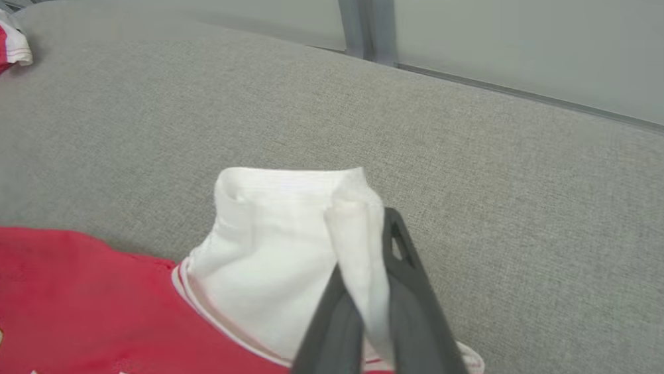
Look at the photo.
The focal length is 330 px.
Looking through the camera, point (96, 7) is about 0.447 m away.
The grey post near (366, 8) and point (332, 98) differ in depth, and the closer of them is point (332, 98).
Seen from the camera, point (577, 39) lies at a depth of 0.452 m.
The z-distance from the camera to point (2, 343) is 0.240 m.
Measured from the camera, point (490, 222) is 0.212 m away.
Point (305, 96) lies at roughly 0.302 m from the camera.
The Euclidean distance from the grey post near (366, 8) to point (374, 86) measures 0.378 m.
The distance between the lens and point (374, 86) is 0.300 m.
